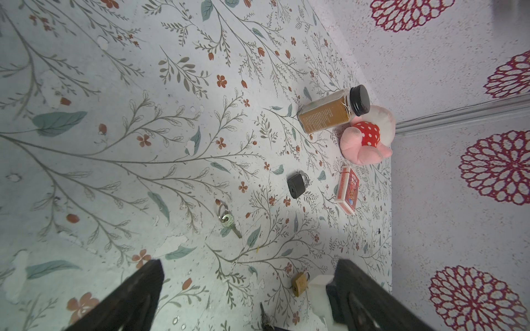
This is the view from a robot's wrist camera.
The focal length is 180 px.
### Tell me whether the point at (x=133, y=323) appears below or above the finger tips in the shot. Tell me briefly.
The point at (x=133, y=323) appears below the finger tips in the shot.

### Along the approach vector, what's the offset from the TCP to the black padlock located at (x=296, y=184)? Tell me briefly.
Estimated 19.7 centimeters.

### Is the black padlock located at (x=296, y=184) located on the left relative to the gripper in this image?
no

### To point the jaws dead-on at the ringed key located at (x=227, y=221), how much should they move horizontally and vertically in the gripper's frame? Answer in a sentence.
The gripper should go 2.5 centimeters left and 7.3 centimeters down.

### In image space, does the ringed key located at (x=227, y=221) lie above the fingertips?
Yes.

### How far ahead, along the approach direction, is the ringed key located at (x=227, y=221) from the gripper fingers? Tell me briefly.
11.3 centimeters or so.

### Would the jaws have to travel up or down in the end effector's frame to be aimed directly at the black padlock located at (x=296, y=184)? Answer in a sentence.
You'd move down.

